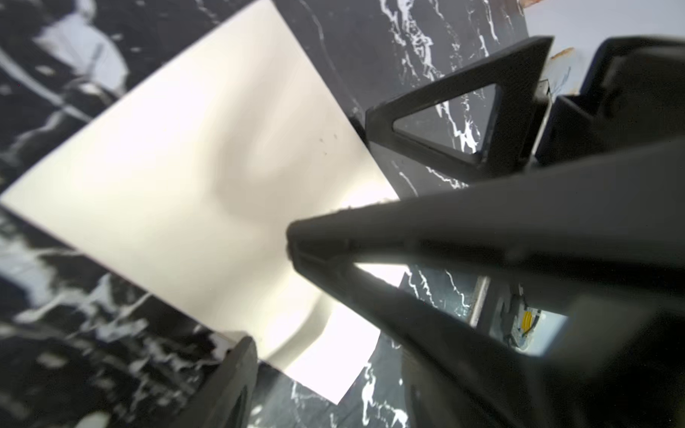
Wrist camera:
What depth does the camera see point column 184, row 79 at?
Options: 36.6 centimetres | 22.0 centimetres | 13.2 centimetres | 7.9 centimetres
7.9 centimetres
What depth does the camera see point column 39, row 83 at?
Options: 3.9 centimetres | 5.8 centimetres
5.8 centimetres
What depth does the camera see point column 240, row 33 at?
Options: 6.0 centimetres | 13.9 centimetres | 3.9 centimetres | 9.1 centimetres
9.1 centimetres
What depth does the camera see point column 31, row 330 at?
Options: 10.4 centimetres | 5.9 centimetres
5.9 centimetres
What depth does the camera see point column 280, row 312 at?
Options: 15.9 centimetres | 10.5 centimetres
10.5 centimetres
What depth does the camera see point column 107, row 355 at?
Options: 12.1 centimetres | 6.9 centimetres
6.9 centimetres
